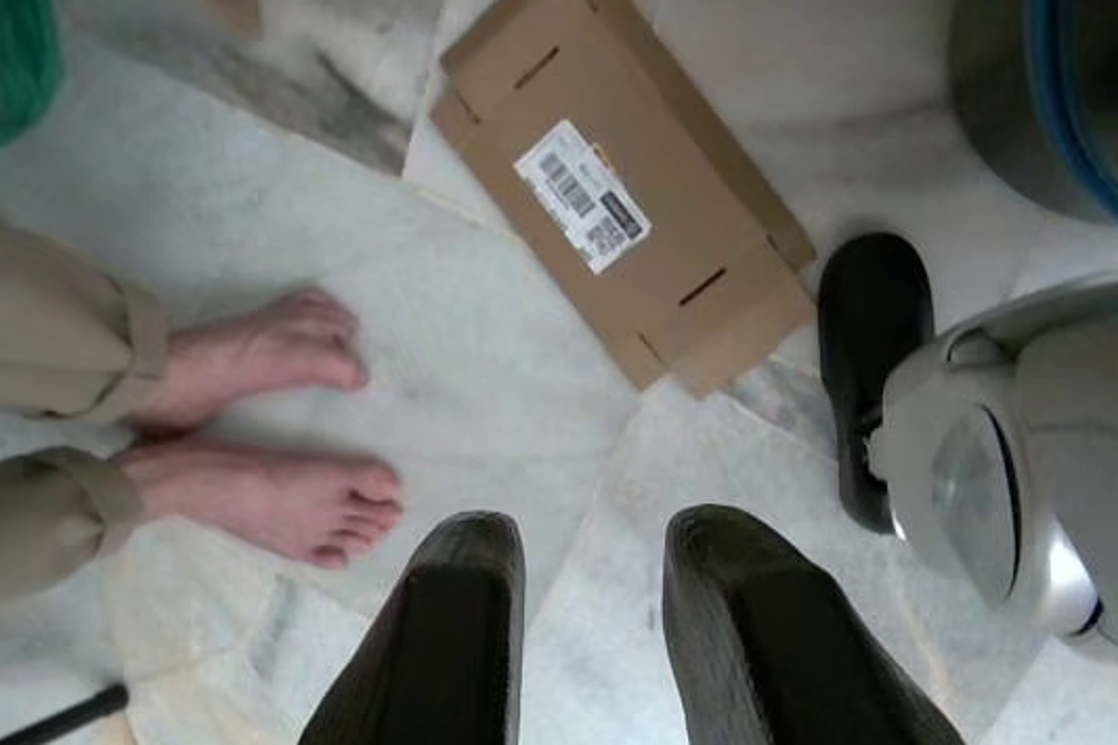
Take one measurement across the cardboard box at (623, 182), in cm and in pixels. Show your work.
Real span ~ 15.2 cm
Edge pixels: (534, 252), (715, 112)
Apparent span = sqrt((715 - 534)**2 + (252 - 112)**2) = 229 px
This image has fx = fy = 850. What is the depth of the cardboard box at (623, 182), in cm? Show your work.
Depth = focal length * real span / apparent span = 850 * 15.2 / 229 = 56.4 cm
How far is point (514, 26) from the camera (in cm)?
57.2
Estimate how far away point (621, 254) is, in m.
0.585
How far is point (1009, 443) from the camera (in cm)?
23.8
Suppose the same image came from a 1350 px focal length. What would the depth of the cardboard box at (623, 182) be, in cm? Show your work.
Depth = focal length * real span / apparent span = 1350 * 15.2 / 229 = 89.6 cm
